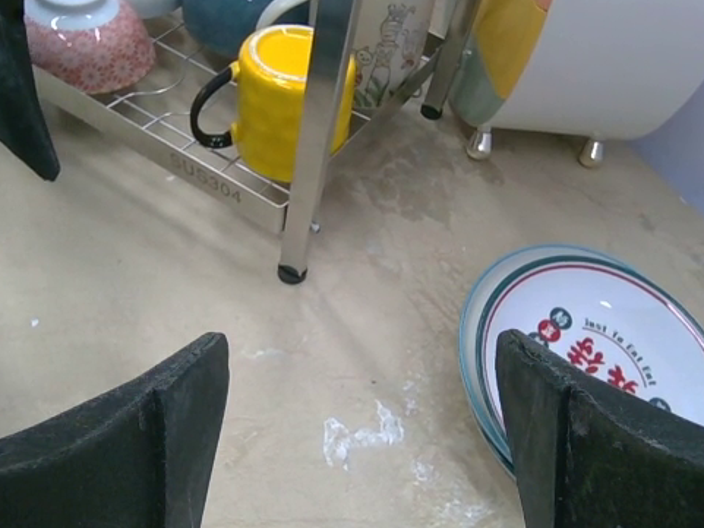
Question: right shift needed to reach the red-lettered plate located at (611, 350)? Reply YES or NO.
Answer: YES

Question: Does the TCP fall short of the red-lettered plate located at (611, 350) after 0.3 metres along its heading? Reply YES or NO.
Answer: NO

